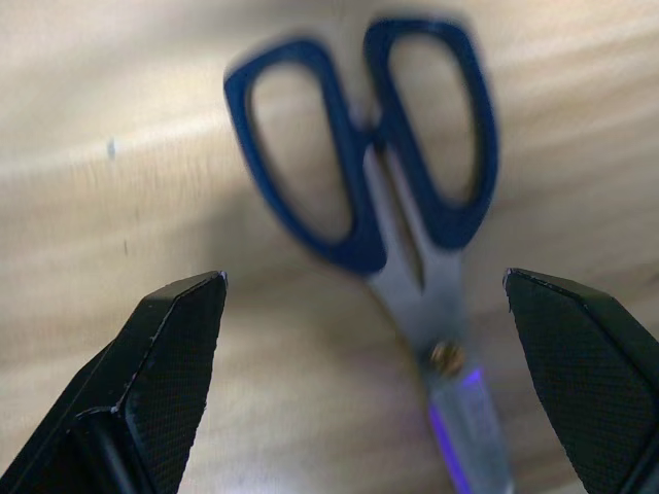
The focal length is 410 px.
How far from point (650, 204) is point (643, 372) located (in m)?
0.115

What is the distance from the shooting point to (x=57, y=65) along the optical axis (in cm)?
14.1

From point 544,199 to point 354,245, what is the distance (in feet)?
0.230

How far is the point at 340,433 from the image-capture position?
0.131 metres

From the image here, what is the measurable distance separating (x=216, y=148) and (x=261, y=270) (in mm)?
45

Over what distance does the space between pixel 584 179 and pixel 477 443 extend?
0.100 m

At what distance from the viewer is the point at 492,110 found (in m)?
0.141

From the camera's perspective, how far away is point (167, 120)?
141mm

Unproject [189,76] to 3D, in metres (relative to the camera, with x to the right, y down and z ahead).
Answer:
(-0.049, -0.061, 0.143)

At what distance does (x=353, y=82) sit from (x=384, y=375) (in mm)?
102

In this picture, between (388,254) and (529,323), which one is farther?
(388,254)

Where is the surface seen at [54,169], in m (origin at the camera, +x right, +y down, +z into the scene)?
(-0.094, -0.027, 0.138)

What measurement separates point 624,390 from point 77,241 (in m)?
0.152

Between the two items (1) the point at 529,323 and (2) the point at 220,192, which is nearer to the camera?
(1) the point at 529,323

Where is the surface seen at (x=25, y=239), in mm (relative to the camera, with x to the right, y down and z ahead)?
(-102, -3, 135)

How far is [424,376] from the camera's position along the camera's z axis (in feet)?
0.433

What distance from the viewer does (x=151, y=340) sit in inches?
2.62

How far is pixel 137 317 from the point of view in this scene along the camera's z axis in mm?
72

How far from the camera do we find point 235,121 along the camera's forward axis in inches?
5.39

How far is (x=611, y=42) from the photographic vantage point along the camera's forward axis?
151 mm

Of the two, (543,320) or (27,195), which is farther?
(27,195)
